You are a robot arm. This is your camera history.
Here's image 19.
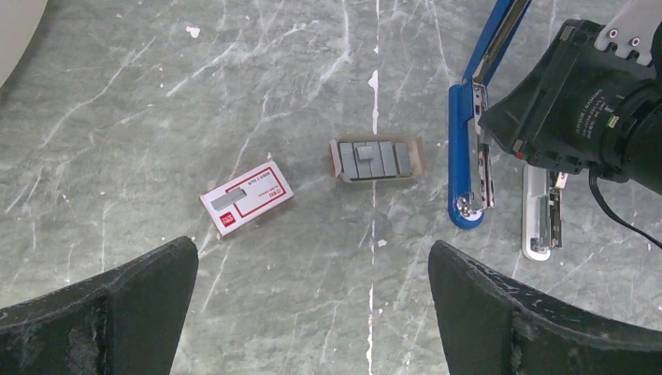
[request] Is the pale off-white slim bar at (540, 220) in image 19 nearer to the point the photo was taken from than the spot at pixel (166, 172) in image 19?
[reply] No
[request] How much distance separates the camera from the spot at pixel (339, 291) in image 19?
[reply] 34.8 centimetres
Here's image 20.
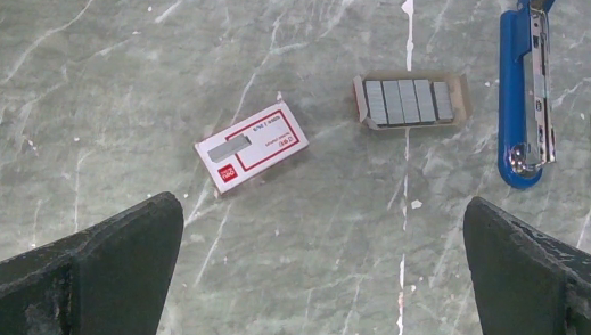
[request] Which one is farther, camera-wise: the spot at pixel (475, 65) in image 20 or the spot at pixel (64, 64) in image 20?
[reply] The spot at pixel (475, 65) in image 20
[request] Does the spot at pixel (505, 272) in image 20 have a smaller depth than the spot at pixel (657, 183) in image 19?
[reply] Yes
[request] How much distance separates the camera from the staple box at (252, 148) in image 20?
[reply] 33.4 centimetres
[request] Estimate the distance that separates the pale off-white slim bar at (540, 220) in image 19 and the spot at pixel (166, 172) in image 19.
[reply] 35.9 centimetres
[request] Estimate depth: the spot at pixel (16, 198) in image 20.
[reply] 32.0 centimetres
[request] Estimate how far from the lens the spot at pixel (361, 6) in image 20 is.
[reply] 38.7 centimetres
